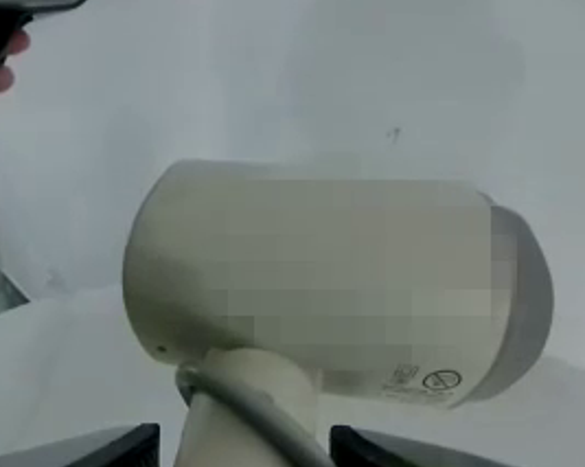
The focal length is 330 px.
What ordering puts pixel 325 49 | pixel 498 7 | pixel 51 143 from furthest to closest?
pixel 51 143 > pixel 325 49 > pixel 498 7

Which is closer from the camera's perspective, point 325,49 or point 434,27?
point 434,27

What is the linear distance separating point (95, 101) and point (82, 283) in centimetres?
57.3

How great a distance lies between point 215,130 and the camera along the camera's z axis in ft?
1.60

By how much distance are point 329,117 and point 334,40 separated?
0.09 meters

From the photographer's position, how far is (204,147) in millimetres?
507

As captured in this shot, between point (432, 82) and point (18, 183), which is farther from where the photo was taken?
point (18, 183)

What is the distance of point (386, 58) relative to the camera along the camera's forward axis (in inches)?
13.56

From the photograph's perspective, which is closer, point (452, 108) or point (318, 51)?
point (452, 108)

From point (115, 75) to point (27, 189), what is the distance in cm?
80.6

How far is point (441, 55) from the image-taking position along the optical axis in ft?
1.04

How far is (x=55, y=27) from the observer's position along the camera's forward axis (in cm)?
68.3

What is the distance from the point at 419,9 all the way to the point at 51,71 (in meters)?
0.92

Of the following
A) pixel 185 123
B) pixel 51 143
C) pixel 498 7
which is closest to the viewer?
pixel 498 7

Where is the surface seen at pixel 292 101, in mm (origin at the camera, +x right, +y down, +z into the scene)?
(2, -167, 414)

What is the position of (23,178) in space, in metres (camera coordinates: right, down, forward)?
(-1.044, -0.246, 1.056)

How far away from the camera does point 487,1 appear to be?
0.911ft

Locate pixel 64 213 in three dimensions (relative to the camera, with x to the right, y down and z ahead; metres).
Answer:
(-0.687, -0.075, 0.871)

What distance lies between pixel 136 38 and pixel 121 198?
1.078 feet

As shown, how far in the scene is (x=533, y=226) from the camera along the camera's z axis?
307mm

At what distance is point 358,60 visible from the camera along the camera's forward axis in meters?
0.36

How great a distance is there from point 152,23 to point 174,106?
0.533ft

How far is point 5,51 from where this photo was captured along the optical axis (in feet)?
0.40
